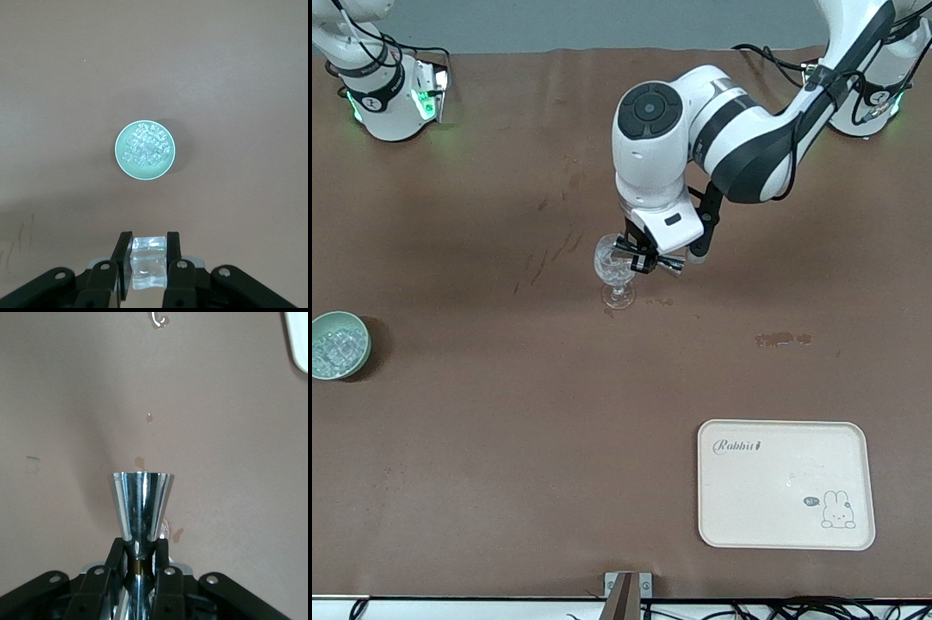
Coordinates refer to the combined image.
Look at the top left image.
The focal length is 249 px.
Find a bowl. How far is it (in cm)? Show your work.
Position in the image: (117, 154)
Endpoints: (114, 150), (175, 150)
Span in the image = 175 - 114 = 61 px
Actual span: about 13.7 cm
Depth = focal length * actual span / span in the image = 249 * 13.7 / 61 = 55.9 cm
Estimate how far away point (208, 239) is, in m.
0.640
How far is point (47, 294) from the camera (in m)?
0.098
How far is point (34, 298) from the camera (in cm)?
9.4
